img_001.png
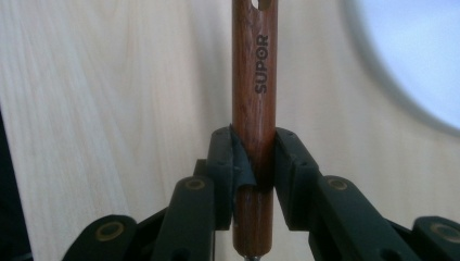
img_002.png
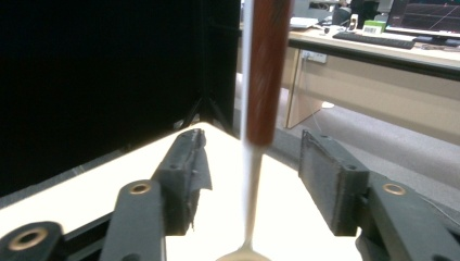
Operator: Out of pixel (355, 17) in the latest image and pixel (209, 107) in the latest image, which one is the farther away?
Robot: Pixel (355, 17) in the latest image.
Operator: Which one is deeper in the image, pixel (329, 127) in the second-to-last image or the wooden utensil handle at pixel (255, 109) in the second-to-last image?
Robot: The more distant is pixel (329, 127) in the second-to-last image.
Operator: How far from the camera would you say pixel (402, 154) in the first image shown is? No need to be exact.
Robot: Depth: 0.15 meters.
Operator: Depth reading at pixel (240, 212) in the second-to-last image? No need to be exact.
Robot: That's 0.09 meters.
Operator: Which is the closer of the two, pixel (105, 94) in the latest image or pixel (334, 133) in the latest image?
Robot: Pixel (105, 94) in the latest image is nearer.
